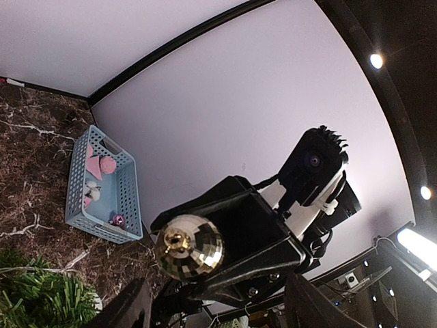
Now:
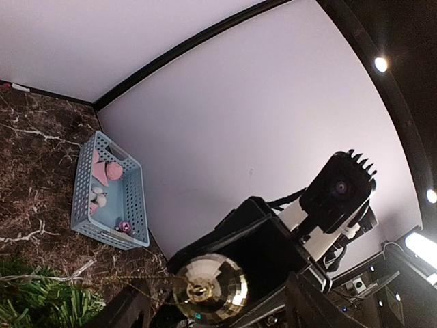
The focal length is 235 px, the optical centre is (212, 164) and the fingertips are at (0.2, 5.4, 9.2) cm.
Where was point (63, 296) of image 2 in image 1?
[57, 287]
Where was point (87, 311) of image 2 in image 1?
[80, 302]
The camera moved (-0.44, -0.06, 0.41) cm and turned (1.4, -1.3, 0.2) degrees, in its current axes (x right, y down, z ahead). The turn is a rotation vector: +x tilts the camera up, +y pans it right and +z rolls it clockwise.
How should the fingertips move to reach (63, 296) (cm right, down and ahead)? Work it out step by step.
In image 1: (57, 287)
Lens distortion: too large to triangulate
Depth ≈ 14.0 cm
Right of the camera ≈ -11.9 cm
Down from the camera ≈ 10.4 cm
Offset = (right, down, depth) − fingertips = (-11.9, 10.4, 14.0) − (0.2, 5.4, 9.2) = (-12.1, 5.0, 4.8) cm
Is that point where the fingertips would close? no
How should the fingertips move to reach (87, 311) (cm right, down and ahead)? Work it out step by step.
In image 1: (80, 302)
Lens distortion: too large to triangulate
Depth ≈ 14.5 cm
Right of the camera ≈ -10.1 cm
Down from the camera ≈ 11.8 cm
Offset = (right, down, depth) − fingertips = (-10.1, 11.8, 14.5) − (0.2, 5.4, 9.2) = (-10.3, 6.4, 5.3) cm
Is that point where the fingertips would close? no
